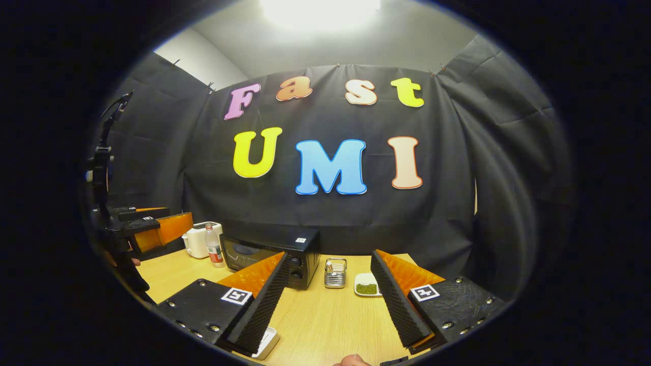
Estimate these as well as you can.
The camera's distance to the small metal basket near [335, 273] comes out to 48.8 centimetres.
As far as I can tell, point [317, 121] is 83.1 centimetres from the camera.
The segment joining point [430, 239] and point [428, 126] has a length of 70.1 centimetres.
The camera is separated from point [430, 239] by 68.5 centimetres.
